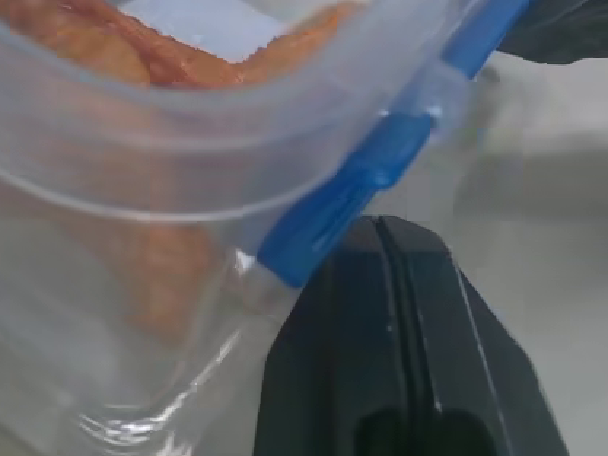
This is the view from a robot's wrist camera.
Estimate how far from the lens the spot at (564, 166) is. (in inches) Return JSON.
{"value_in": 7.5}
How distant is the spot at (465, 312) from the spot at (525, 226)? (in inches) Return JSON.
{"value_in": 4.4}
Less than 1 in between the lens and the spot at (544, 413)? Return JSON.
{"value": false}
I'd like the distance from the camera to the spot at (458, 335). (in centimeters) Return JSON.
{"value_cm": 6.5}
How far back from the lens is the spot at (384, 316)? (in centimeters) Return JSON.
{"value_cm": 6.6}
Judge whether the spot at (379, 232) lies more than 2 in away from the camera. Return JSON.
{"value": true}
